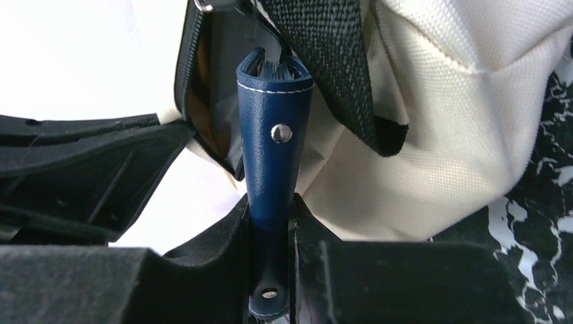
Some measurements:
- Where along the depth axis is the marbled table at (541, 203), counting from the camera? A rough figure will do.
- 12 cm, roughly.
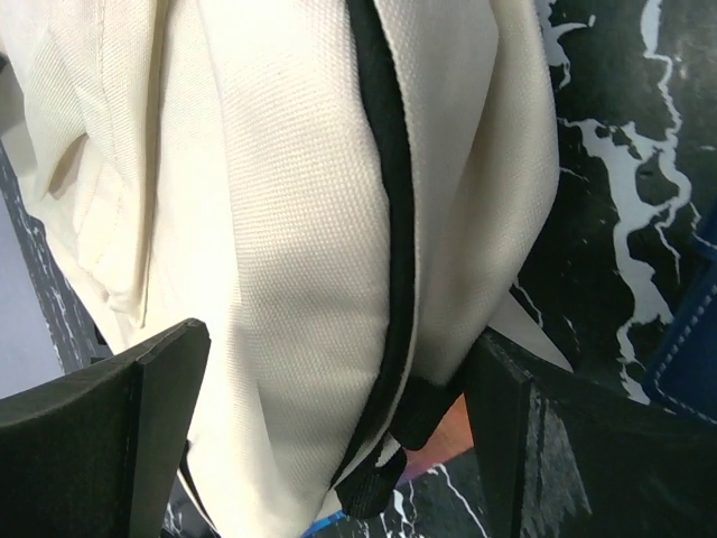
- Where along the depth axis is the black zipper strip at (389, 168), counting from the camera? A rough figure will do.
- 9 cm, roughly.
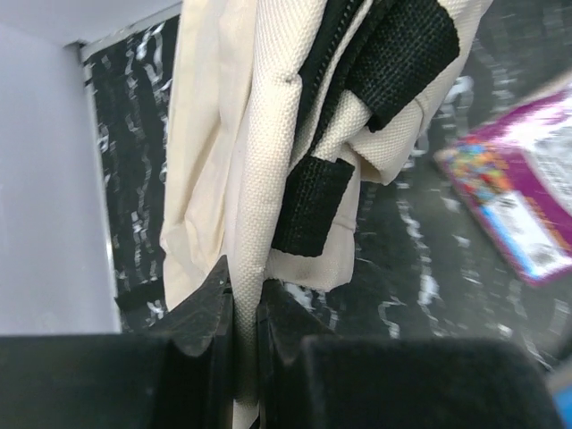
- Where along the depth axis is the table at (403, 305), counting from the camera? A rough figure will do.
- 38 cm, roughly.
